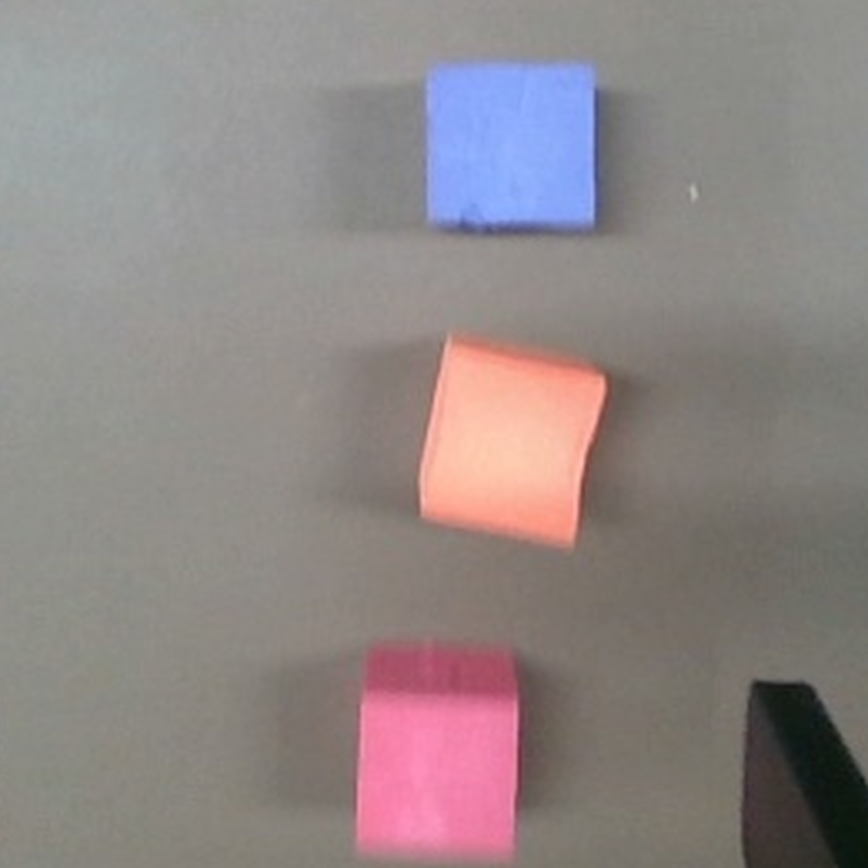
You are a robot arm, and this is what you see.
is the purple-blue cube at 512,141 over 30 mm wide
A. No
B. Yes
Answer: B
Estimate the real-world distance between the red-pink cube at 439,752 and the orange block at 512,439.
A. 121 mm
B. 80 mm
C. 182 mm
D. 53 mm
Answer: A
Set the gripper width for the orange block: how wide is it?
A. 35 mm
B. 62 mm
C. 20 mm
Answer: B
